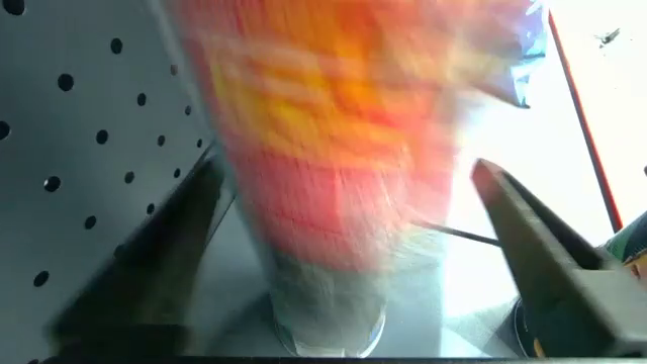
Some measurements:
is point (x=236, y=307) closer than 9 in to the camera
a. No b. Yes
b
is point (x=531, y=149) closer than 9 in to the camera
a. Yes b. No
b
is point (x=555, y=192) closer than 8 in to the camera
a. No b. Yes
a
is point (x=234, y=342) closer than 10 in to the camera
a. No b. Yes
b
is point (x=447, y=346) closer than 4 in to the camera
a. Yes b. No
b
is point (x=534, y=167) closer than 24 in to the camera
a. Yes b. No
a
